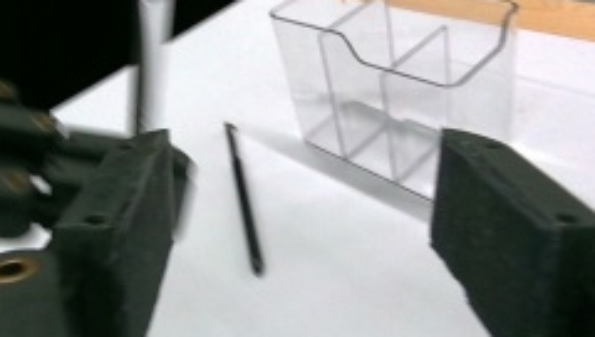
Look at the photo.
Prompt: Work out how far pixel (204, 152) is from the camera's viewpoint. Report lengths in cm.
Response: 40.3 centimetres

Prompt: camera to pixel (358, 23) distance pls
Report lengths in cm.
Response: 33.2 centimetres

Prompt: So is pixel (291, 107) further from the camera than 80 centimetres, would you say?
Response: no

